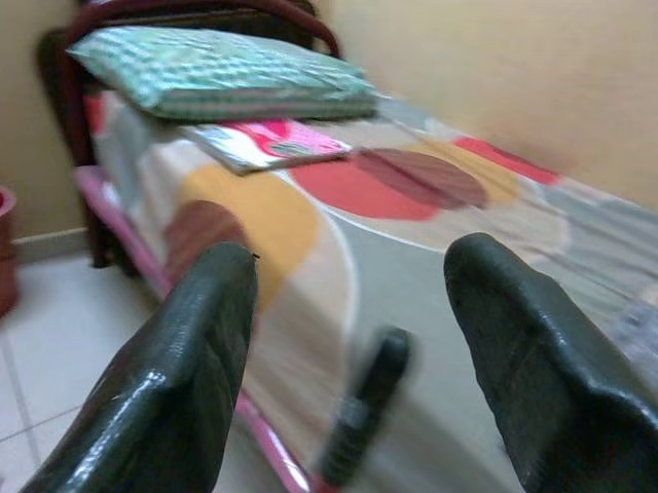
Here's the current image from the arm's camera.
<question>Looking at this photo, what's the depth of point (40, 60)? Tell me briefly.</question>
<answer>38.3 inches from the camera.</answer>
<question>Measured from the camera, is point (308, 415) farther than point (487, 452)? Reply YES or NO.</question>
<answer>YES</answer>
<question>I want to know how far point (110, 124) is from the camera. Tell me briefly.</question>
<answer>It's roughly 34.5 inches from the lens.</answer>
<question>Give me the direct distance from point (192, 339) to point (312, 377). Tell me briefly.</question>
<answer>approx 17.8 inches</answer>
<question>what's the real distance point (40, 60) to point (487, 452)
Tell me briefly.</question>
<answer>approx 46.4 inches</answer>
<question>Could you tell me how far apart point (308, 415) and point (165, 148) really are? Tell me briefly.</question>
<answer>Around 20.2 inches.</answer>
